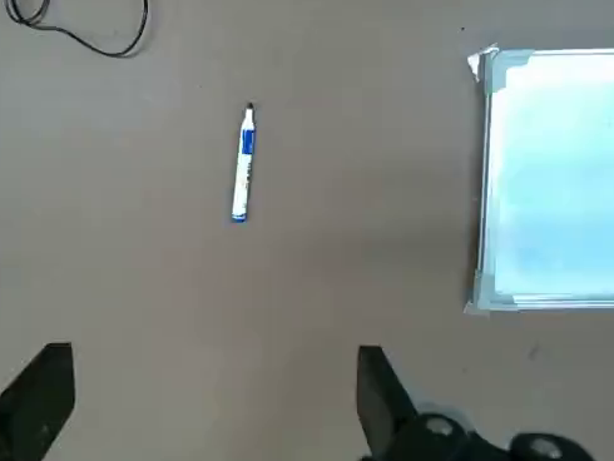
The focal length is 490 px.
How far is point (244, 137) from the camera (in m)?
0.556
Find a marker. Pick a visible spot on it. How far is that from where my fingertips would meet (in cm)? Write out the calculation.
Where the fingertips would meet: at (218, 352), depth: about 15.6 cm
Marker: at (242, 164), depth: about 55.9 cm
Ahead = object depth - fingertip depth = 55.9 - 15.6 = 40.3 cm
Right of the fingertips: about 0.7 cm
Down from the fingertips: about -8.5 cm
Straight-line distance = sqrt(ahead^2 + right^2 + down^2) = sqrt(40.3^2 + 0.7^2 + (-8.5)^2) = 41.2 cm
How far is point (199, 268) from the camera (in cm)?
58.7
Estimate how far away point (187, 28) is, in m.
0.551
